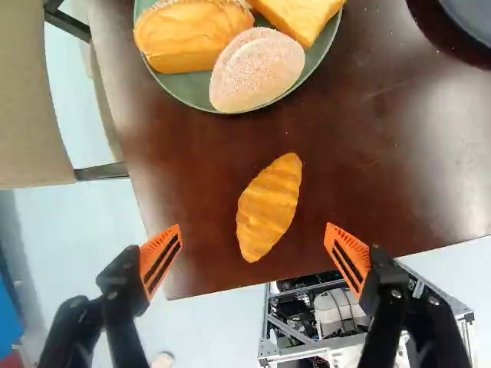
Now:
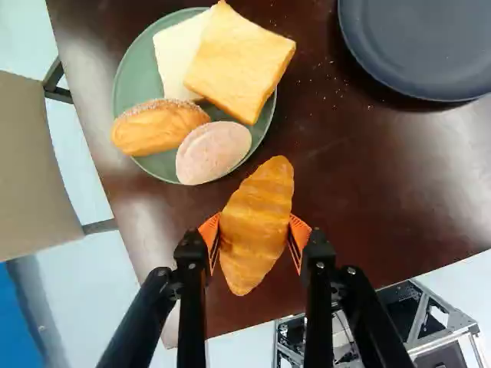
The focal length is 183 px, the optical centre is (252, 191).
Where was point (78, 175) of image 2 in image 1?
[68, 125]
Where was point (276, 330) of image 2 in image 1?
[267, 303]
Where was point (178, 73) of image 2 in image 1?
out of view
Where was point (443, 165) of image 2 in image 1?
out of view
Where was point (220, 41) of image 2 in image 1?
out of view
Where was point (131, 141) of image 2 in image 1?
[159, 41]
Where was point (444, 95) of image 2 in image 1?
out of view
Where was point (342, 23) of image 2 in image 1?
out of view
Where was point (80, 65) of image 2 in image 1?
out of view
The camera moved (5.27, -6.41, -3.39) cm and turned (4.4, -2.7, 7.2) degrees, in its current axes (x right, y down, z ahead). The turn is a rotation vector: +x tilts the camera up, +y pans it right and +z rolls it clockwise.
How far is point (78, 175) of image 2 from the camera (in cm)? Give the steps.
In image 1: (68, 125)
Lens distortion: too large to triangulate
Estimated depth ≈ 120.2 cm
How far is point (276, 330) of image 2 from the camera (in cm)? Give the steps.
In image 1: (267, 303)
Lens distortion: small
With the camera's turn undone = (267, 303) rotated by (-4.4, 2.7, -7.2) degrees = (292, 321)
Shift in x = 292 - 276 = 16 px
Pixels from centre = 292 - 252 = 40 px
Depth = (focal length × move right - pixels from centre × move ahead) / shift = (183 × 5.27 - 40 × (-3.39)) / 16 = (964.41 - (-135.6)) / 16 = 1100.01 / 16 = 68.8 cm
